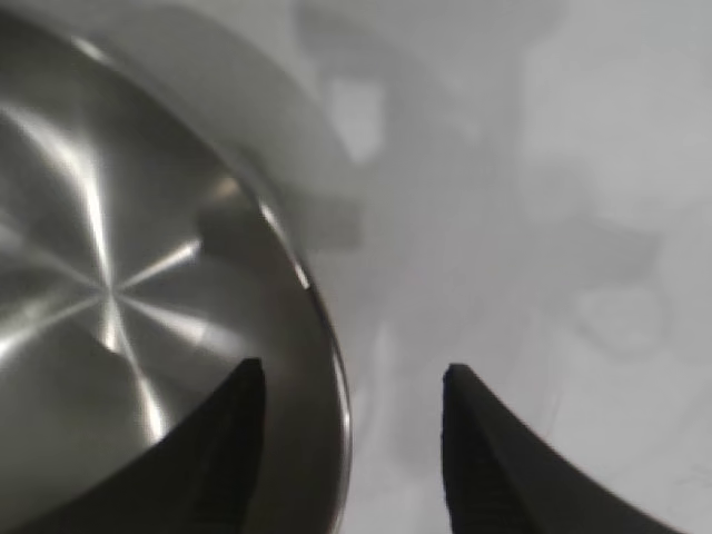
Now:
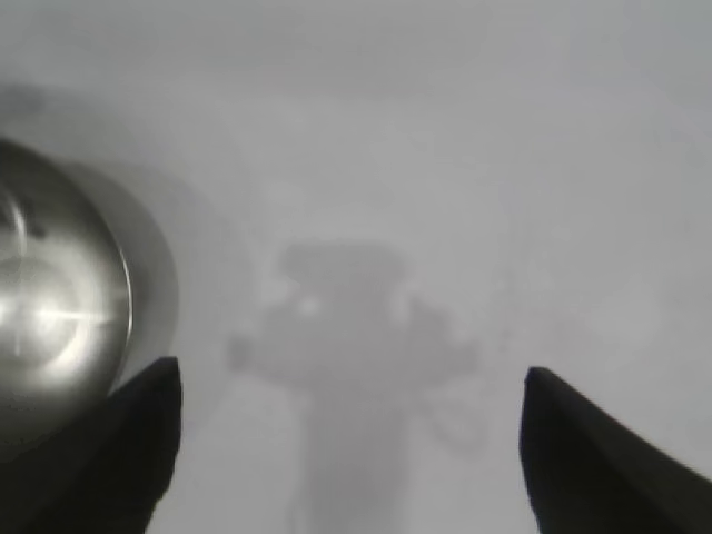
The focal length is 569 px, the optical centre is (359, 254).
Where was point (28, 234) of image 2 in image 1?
out of view
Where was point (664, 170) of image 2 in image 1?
out of view
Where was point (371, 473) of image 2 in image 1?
out of view
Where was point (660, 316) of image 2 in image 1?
out of view
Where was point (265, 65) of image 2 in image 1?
out of view
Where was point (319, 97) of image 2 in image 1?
out of view
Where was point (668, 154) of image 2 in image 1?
out of view
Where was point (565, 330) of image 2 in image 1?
out of view
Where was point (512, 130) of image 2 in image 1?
out of view
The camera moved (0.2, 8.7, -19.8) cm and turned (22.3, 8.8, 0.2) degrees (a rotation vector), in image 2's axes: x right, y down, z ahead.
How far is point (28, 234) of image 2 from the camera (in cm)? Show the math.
Same point in image 1: out of view, so can't triangulate
Depth by eye ≈ 40.0 cm
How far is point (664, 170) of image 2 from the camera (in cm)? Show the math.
Same point in image 1: out of view, so can't triangulate
Depth by eye ≈ 44.0 cm
